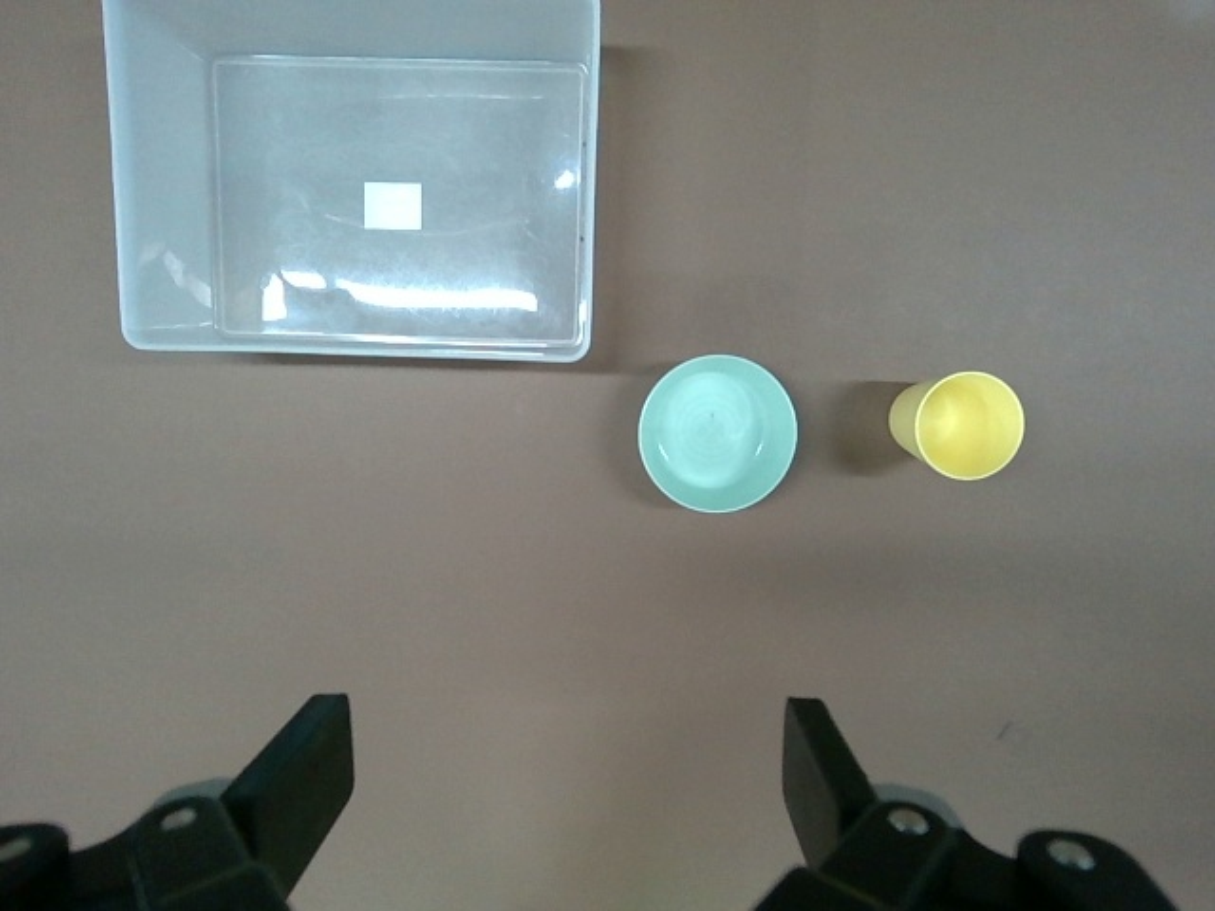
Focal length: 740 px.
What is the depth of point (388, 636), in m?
0.626
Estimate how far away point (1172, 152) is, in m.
0.565
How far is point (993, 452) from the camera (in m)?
0.532
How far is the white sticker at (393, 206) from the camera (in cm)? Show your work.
Real size ≈ 4.4 cm
Edge pixels: (365, 206), (420, 206)
Apparent size = 420 − 365 = 55 px
Depth = focal length × real size / apparent size = 740 × 4.4 / 55 = 59.2 cm
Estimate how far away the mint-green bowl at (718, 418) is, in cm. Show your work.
Real size ≈ 12.2 cm
Edge pixels: (638, 433), (796, 433)
Apparent size = 796 − 638 = 158 px
Depth = focal length × real size / apparent size = 740 × 12.2 / 158 = 57.1 cm
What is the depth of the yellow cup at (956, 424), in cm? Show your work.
Real size ≈ 7.8 cm
Edge pixels: (956, 374), (956, 479)
Apparent size = 479 − 374 = 105 px
Depth = focal length × real size / apparent size = 740 × 7.8 / 105 = 55.0 cm
